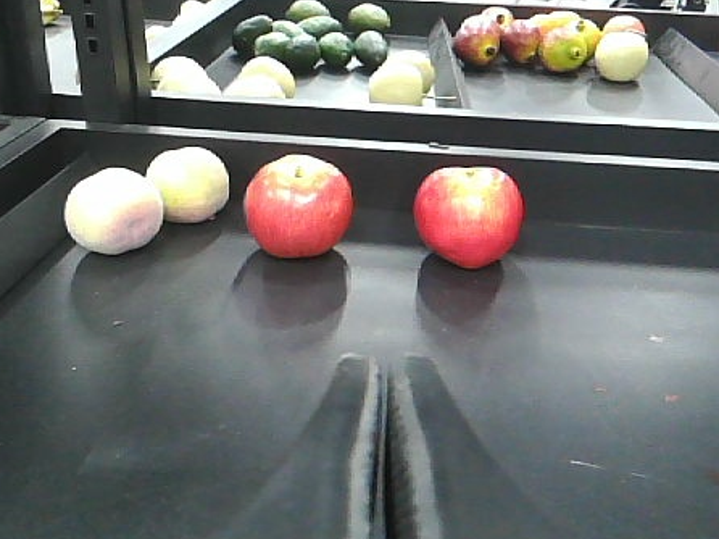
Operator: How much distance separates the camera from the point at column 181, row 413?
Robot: 54.1 cm.
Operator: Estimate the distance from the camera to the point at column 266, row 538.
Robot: 7.3 cm.
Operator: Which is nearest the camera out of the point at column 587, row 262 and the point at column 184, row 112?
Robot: The point at column 587, row 262.
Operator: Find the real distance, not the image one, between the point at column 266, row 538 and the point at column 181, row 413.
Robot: 48.6 cm.
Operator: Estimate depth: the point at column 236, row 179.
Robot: 83.2 cm.
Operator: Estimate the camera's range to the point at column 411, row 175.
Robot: 81.1 cm.
